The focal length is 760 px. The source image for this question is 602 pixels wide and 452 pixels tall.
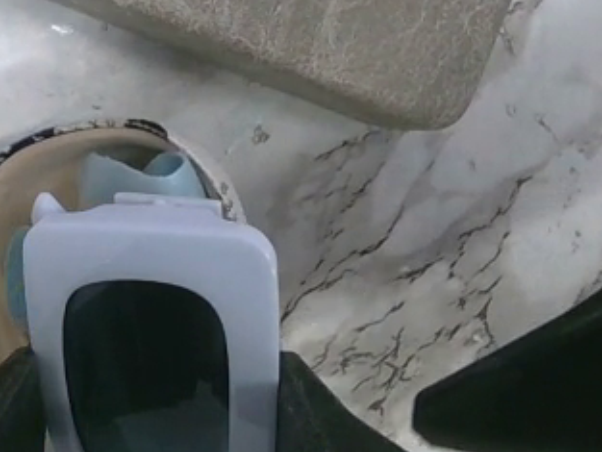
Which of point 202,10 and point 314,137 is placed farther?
point 314,137

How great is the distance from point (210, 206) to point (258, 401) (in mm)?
34

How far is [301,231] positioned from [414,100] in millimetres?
50

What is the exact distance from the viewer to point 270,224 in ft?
0.643

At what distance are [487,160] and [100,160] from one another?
0.380 ft

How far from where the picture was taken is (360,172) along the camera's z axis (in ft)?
0.671

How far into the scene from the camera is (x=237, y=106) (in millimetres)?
186

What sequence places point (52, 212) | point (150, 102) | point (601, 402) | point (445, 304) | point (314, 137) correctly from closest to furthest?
point (52, 212)
point (601, 402)
point (150, 102)
point (314, 137)
point (445, 304)

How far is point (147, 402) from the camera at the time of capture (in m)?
0.132

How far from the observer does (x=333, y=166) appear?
20.1 cm

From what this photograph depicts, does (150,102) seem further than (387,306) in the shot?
No

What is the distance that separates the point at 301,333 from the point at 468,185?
0.206 ft

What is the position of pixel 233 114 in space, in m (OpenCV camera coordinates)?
(-0.017, -0.027, 0.186)

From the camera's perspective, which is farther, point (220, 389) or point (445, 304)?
point (445, 304)

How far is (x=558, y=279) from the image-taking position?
24.1 cm

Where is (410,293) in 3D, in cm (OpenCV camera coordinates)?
(3.0, 1.9, 21.9)

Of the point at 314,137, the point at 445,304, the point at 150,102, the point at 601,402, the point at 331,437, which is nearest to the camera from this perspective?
the point at 331,437

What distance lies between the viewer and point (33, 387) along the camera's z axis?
12.0 cm

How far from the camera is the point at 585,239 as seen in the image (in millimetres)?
243

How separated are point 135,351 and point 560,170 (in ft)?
0.499

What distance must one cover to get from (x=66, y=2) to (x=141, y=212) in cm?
5.9

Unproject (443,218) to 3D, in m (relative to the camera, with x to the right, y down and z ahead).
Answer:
(0.039, -0.002, 0.219)

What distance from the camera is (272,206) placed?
0.195m
